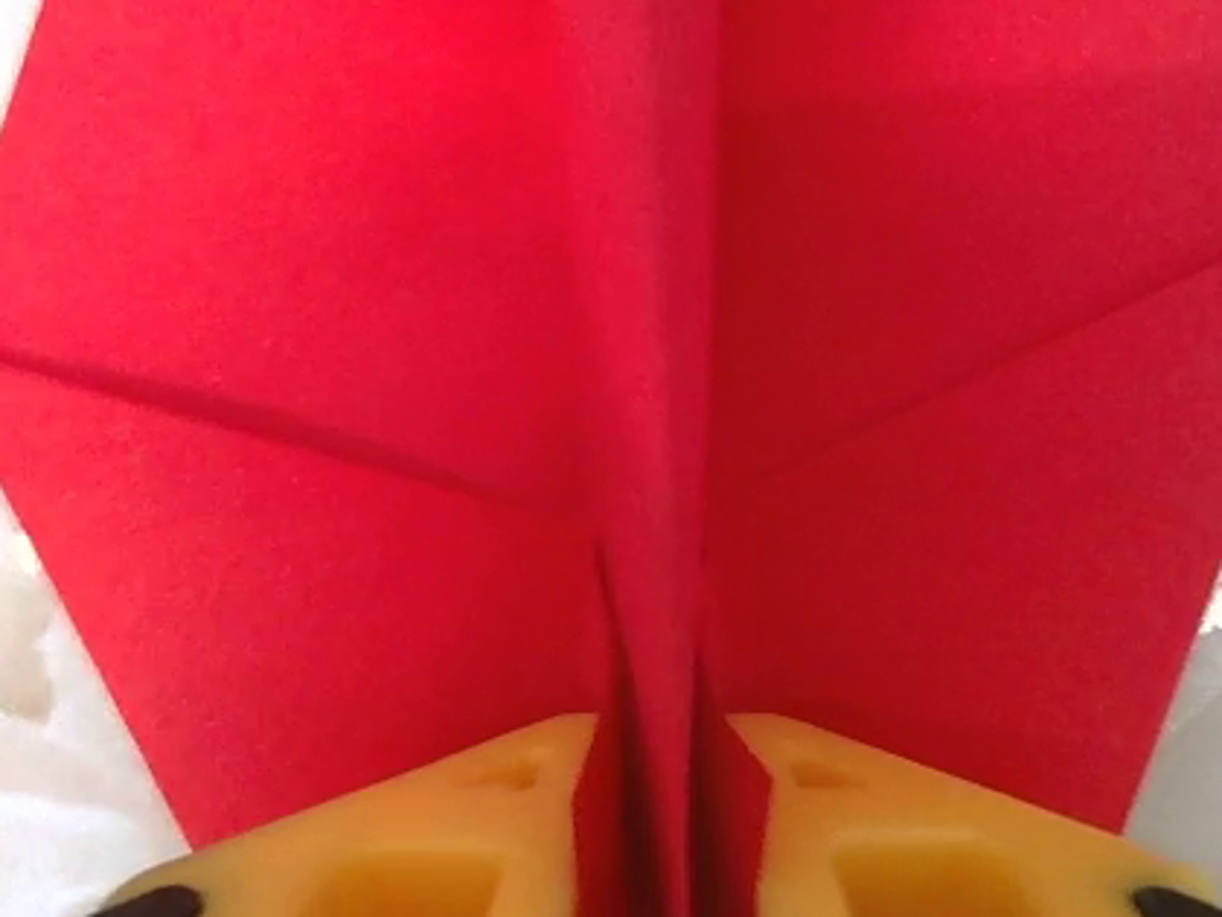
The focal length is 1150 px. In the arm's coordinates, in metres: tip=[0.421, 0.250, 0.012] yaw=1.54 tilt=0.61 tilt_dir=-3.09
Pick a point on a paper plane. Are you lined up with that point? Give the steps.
Paper plane: at (315, 211)
Going straight down, the gripper lands at: (672, 770)
Gap right in the picture ≈ -0.031 m
Gap up in the picture ≈ 0.048 m
Picture right, in the arm's axes = (cos(yaw), sin(yaw)) = (cos(1.54), sin(1.54)) = (0.031, 1.000)
Picture up, in the arm's axes = (-sin(yaw), cos(yaw)) = (-1.000, 0.031)
Move = gap right * picture right + gap up * picture up = -0.031 * (0.031, 1.000) + 0.048 * (-1.000, 0.031) = (-0.049, -0.030) m
New position = tip + move = (0.421, 0.250) + (-0.049, -0.030) = (0.372, 0.220) m
Distance to move = sqrt((-0.049)^2 + (-0.030)^2) = 0.057 m
Lined up (within 0.02 m)? 0.057 >= 0.02, so no
